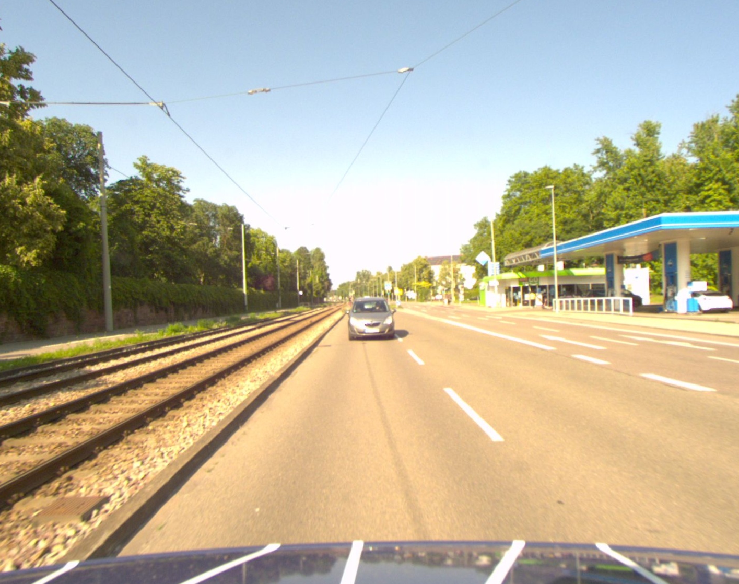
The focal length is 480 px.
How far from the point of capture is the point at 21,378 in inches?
442

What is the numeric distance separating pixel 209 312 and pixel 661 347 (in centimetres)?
3719

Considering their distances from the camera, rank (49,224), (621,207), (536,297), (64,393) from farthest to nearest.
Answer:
(621,207), (536,297), (49,224), (64,393)

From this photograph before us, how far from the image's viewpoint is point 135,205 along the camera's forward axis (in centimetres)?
3949

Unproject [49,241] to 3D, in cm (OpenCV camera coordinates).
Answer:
(-1308, -203, 1907)

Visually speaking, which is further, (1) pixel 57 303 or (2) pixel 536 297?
(2) pixel 536 297

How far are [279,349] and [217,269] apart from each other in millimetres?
45639

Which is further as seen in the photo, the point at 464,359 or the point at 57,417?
the point at 464,359

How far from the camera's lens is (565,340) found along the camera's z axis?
55.3 ft

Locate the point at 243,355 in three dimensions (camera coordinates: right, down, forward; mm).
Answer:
(-4186, 2104, 15450)

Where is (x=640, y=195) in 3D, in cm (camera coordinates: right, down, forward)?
(3139, -1123, 5663)

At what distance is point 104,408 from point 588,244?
109 ft

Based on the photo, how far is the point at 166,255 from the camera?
3900 centimetres

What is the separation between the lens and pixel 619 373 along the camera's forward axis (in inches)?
380

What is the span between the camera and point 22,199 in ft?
62.3

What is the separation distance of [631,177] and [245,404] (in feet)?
220

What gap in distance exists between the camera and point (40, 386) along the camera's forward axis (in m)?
10.5

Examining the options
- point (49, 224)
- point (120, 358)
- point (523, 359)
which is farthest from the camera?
point (49, 224)

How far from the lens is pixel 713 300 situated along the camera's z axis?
29491 millimetres

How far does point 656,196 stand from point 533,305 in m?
19.9

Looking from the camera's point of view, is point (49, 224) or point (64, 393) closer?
point (64, 393)

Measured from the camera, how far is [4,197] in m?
18.6

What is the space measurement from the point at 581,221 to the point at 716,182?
2382 centimetres
